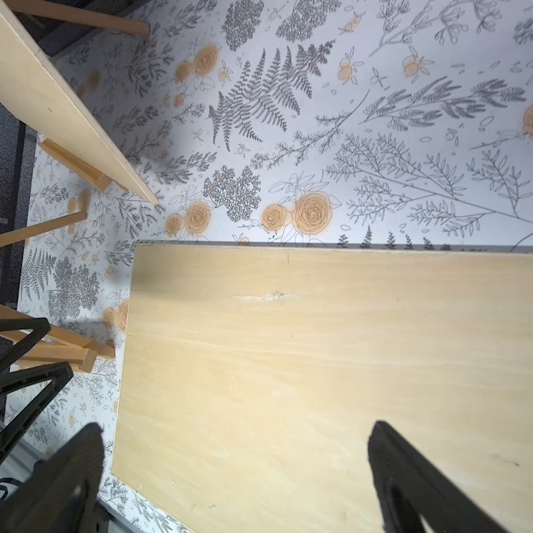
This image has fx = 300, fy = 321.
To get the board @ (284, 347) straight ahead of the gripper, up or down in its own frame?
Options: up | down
down
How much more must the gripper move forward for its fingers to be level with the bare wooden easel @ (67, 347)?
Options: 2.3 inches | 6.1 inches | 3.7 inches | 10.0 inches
10.0 inches
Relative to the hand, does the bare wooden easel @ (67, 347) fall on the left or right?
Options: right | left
left
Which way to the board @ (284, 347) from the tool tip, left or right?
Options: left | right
right
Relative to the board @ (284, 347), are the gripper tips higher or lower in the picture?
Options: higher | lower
lower
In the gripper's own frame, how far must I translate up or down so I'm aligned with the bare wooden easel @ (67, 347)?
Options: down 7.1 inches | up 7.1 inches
down 7.1 inches
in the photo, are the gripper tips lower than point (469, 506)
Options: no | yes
no
